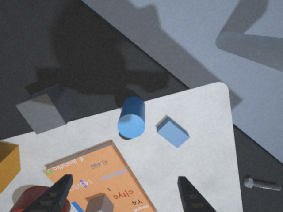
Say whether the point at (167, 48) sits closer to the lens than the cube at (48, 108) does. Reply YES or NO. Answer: NO.
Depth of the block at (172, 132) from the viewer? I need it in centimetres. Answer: 27.3cm.
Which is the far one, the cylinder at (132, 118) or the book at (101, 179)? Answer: The book.
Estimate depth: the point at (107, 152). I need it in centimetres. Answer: 29.4cm.
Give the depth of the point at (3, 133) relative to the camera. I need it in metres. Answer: 0.305m.
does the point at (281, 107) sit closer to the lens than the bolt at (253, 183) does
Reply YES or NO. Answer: NO.
